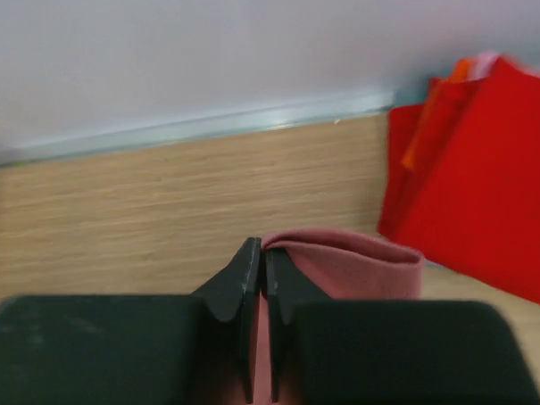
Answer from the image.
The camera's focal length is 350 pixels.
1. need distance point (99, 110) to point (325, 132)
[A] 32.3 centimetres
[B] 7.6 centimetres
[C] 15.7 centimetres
[A] 32.3 centimetres
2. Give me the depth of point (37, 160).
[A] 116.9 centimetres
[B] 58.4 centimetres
[B] 58.4 centimetres
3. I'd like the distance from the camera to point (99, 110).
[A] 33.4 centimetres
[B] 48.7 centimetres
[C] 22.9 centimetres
[B] 48.7 centimetres
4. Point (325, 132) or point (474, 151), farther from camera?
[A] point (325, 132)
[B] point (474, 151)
[A] point (325, 132)
